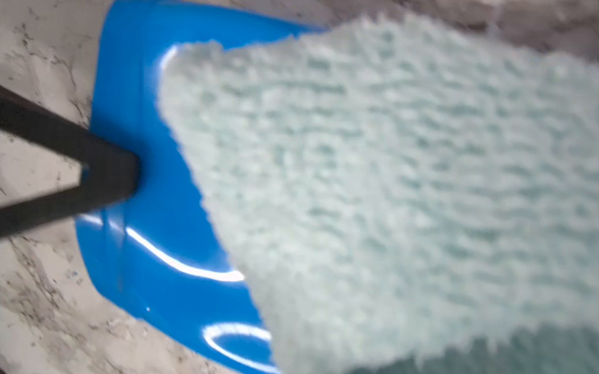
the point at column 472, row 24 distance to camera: 13.6 cm.
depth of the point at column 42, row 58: 26.6 cm.
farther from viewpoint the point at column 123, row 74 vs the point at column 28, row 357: The point at column 28, row 357.
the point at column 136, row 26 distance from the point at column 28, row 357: 24.5 cm.
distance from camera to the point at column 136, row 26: 14.5 cm.
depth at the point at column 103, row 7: 23.6 cm.
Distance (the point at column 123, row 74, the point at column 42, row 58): 15.6 cm.
